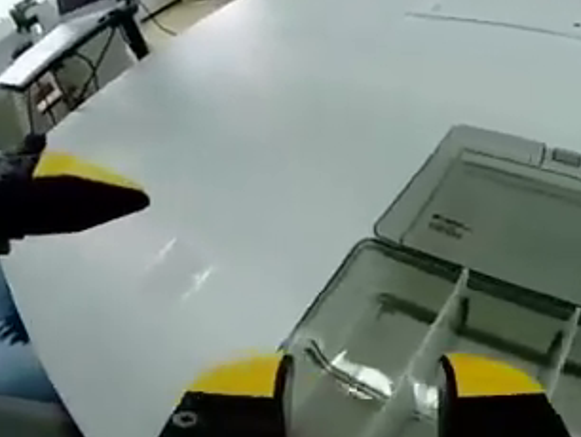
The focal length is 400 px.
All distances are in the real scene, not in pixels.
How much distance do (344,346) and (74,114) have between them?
0.619m

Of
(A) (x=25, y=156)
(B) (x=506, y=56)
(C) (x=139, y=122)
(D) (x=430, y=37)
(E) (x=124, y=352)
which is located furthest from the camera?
(C) (x=139, y=122)

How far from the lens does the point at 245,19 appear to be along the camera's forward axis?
66.2cm

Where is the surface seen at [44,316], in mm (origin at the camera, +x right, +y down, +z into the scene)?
(-220, 91, 298)

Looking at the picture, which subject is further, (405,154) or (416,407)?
(405,154)

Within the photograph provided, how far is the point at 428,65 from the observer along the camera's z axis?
0.376 meters

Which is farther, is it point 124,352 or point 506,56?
point 506,56

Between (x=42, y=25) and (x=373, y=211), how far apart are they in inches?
109.47

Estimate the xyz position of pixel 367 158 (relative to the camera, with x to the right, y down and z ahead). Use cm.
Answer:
(6.0, -4.7, 30.7)

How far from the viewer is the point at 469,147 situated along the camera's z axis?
24.6 centimetres

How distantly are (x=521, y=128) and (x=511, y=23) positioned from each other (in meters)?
0.223

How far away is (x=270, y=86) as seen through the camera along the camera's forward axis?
44.0 cm

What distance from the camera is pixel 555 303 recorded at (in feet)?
0.467

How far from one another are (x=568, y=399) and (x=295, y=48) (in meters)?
0.489

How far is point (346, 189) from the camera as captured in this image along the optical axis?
0.963 ft

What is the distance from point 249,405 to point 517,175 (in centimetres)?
21.9

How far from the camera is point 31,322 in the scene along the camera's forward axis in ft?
0.977

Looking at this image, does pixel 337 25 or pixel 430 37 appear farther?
pixel 337 25

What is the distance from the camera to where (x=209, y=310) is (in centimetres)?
25.5

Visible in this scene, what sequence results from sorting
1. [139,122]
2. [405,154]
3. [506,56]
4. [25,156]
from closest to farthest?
[25,156], [405,154], [506,56], [139,122]

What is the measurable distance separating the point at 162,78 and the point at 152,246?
1.187ft

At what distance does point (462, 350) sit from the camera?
0.185 metres

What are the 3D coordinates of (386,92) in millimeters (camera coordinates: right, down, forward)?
(91, -121, 362)
